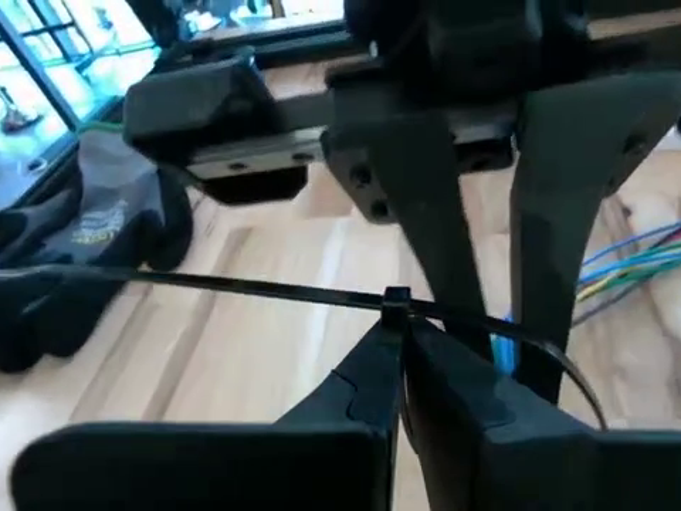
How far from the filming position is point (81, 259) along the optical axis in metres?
0.327

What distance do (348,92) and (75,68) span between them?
4290 millimetres

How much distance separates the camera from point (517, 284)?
11.2cm

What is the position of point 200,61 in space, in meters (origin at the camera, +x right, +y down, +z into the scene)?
(-0.171, -0.239, 0.574)

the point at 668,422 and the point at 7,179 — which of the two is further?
the point at 7,179

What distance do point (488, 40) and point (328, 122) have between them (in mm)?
45

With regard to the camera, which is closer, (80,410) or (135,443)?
(135,443)

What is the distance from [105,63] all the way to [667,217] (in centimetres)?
424.4

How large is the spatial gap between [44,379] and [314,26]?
478 millimetres

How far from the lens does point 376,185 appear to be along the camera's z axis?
11.6 centimetres

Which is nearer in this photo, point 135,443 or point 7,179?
point 135,443

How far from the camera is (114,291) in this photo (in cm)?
32.1

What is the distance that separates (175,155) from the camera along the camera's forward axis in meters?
0.132

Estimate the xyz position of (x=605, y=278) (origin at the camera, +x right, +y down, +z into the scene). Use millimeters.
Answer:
(139, 12, 234)

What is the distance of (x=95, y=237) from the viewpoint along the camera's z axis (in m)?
0.348

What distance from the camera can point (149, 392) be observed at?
0.256 metres

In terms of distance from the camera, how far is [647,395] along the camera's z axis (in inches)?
7.44

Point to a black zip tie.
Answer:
(187, 284)
